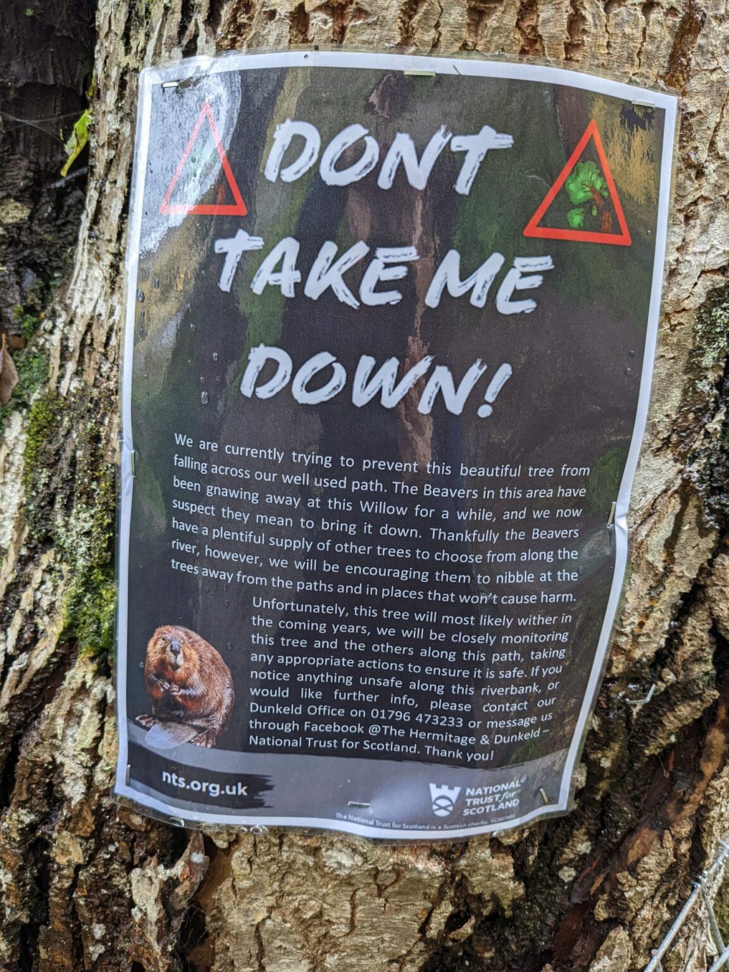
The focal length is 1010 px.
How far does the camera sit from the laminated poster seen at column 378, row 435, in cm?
38.7 cm.

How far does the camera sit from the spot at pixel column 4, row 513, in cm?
45.5 cm.

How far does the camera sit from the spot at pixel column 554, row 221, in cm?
37.6 cm.

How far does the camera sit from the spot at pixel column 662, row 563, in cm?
42.5 cm.

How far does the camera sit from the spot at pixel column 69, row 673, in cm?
44.2 cm.

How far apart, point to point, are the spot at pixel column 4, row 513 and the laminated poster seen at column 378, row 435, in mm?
183 mm.

